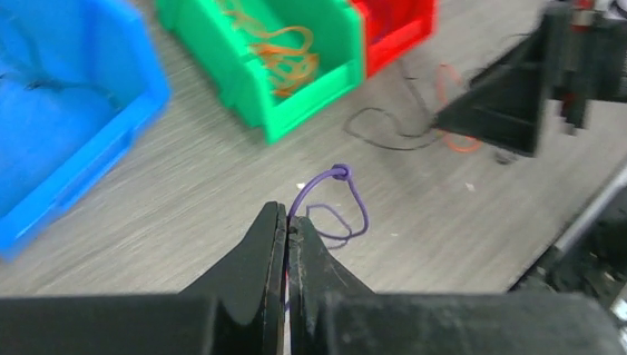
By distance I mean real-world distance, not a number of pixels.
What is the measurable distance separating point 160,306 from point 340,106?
0.445m

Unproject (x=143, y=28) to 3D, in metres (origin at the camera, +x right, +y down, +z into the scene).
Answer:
(-0.109, -0.095, 0.300)

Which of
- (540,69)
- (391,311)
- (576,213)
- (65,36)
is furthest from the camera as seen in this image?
(576,213)

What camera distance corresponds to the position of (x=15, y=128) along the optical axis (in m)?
0.344

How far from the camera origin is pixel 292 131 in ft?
1.440

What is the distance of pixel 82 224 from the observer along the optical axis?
345mm

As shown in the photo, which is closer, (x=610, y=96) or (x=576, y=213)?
(x=610, y=96)

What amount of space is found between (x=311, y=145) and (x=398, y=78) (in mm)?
137

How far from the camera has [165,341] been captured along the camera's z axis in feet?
0.106

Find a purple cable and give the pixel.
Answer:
(364,216)

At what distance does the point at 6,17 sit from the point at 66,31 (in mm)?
71

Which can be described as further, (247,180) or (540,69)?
(247,180)

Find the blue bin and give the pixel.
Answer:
[103, 116]

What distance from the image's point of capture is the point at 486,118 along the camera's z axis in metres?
0.352

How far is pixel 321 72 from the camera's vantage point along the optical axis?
469 mm

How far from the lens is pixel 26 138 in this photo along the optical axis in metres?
0.345

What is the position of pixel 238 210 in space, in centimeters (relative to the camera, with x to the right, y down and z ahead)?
(-6.2, 2.7, 39.4)

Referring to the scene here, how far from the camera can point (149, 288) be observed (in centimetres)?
34.8

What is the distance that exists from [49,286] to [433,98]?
1.317 feet

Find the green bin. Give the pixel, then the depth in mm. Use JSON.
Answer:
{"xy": [315, 106], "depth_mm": 419}
